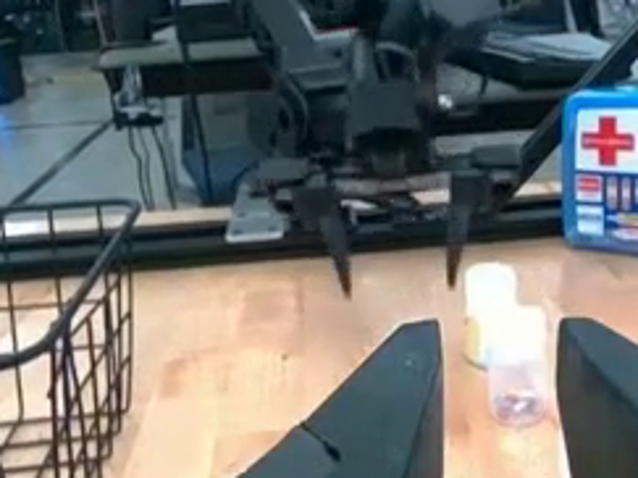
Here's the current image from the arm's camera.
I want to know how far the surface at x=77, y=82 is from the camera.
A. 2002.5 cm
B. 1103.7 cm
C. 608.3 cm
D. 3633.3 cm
C
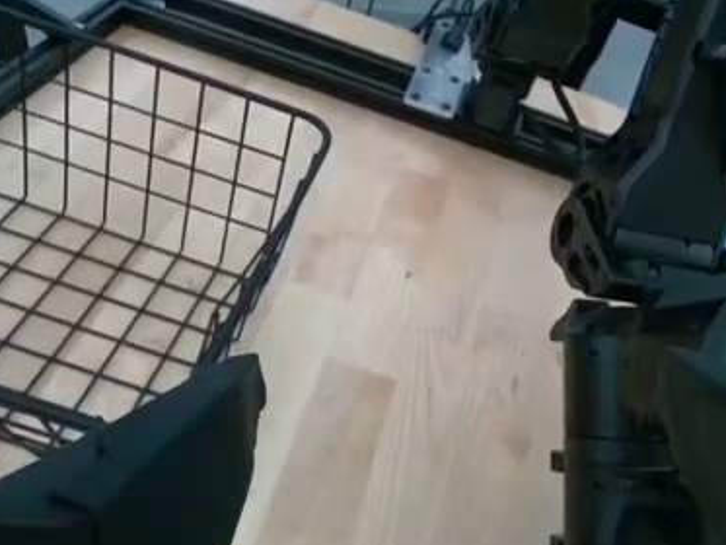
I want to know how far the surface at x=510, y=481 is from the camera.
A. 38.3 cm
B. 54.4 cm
A
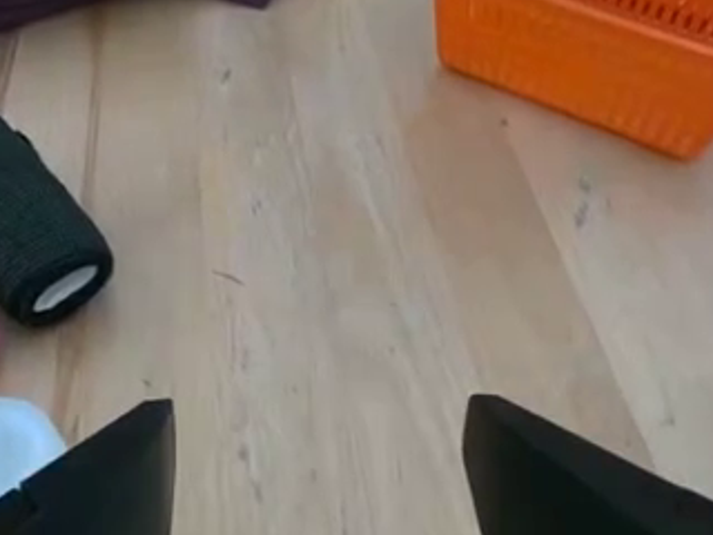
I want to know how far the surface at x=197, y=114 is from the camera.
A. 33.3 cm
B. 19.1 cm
A
